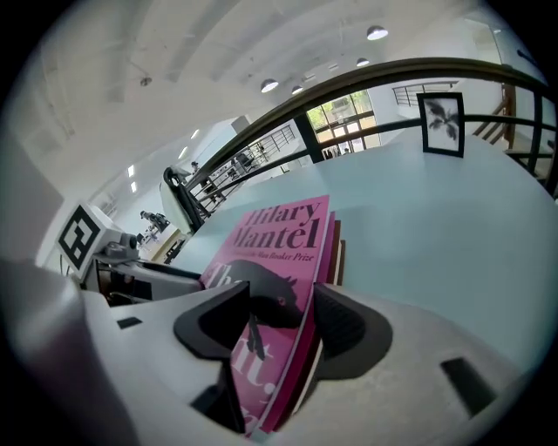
Which is further off, the spot at column 316, row 167 or the spot at column 334, row 190? Reply in plain English.
In terms of distance to the camera, between the spot at column 316, row 167 and the spot at column 334, row 190 the larger belongs to the spot at column 316, row 167.
Is a pink book visible?
Yep.
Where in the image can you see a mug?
I don't see the mug anywhere in the frame.
